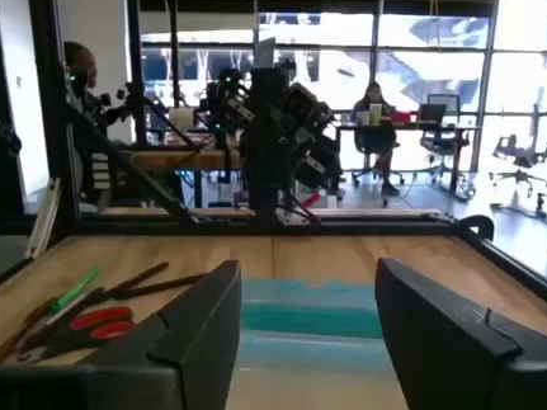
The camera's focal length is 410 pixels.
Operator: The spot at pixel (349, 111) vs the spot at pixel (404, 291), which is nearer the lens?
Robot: spot at pixel (404, 291)
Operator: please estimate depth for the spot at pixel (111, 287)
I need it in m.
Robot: 0.56
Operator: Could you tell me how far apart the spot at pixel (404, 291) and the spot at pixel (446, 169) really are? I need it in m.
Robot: 4.13
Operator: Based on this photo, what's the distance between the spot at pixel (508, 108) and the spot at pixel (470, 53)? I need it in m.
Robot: 0.64
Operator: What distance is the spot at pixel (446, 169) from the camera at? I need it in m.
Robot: 3.88
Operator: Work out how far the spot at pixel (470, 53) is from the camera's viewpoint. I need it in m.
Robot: 3.89
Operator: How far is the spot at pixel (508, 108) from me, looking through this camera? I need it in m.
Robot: 3.91
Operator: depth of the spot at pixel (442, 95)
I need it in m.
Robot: 3.87
